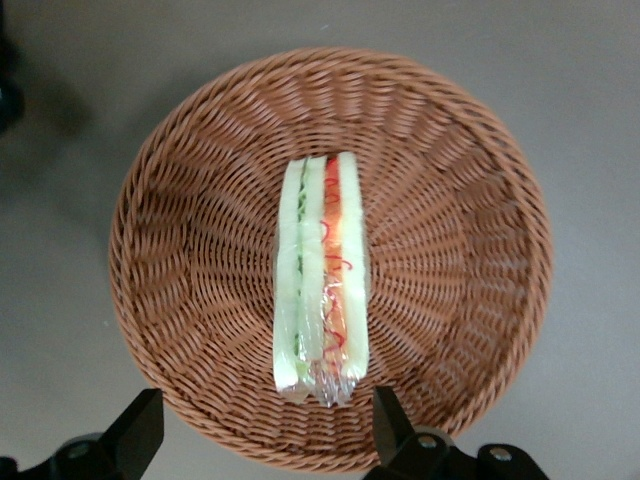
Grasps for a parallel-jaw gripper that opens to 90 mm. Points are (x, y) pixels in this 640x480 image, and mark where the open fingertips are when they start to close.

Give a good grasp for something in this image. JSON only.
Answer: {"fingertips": [[259, 272], [383, 270]]}

